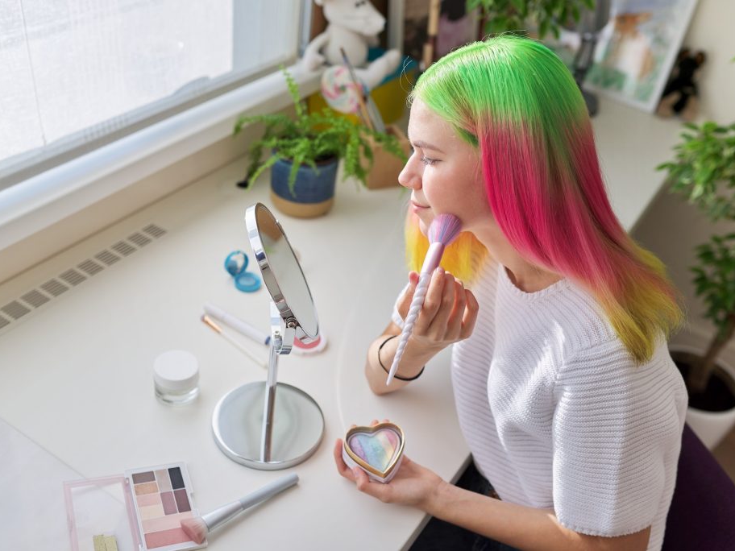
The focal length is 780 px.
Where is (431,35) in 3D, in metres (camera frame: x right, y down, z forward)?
(0.15, -0.56, 1.80)

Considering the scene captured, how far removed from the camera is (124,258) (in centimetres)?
137

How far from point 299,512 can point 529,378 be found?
34cm

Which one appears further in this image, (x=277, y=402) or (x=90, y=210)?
(x=90, y=210)

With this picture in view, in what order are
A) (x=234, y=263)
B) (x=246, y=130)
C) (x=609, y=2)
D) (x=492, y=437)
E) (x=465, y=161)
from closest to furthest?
1. (x=465, y=161)
2. (x=492, y=437)
3. (x=234, y=263)
4. (x=246, y=130)
5. (x=609, y=2)

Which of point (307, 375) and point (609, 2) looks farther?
point (609, 2)

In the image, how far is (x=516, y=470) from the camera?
3.54 ft

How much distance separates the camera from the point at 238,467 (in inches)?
40.8

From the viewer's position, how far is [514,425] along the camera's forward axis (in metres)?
1.04

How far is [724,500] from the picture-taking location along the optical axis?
1.06 m

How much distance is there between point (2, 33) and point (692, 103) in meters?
1.73

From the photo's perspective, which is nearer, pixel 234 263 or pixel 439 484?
pixel 439 484

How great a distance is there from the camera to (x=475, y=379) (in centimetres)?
113

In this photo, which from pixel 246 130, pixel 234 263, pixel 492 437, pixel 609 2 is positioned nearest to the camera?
pixel 492 437

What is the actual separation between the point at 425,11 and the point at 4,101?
3.85 ft

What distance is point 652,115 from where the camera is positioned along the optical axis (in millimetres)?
2150

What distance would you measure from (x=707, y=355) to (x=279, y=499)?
1446mm

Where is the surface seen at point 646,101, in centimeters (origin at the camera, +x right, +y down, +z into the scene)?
(77, -48, 215)

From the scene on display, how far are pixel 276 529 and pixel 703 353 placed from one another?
185cm

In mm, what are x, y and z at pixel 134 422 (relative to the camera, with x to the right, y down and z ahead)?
(-323, 204, 1069)

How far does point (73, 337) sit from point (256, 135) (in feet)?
2.40

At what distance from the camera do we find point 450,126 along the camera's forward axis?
0.89m

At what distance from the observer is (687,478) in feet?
3.62
